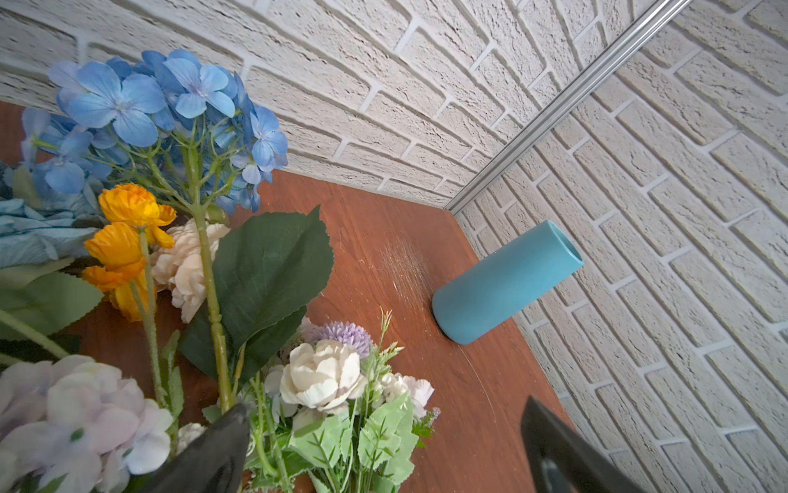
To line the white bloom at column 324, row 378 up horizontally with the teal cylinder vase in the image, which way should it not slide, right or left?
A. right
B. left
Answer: B
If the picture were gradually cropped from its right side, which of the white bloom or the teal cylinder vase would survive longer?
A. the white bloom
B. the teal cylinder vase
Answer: A
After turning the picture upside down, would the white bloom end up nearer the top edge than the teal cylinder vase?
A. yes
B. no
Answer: A
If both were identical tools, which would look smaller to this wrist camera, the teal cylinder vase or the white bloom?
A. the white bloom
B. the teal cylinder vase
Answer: B
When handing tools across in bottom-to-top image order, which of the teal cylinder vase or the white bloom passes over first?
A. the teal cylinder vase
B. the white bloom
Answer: B
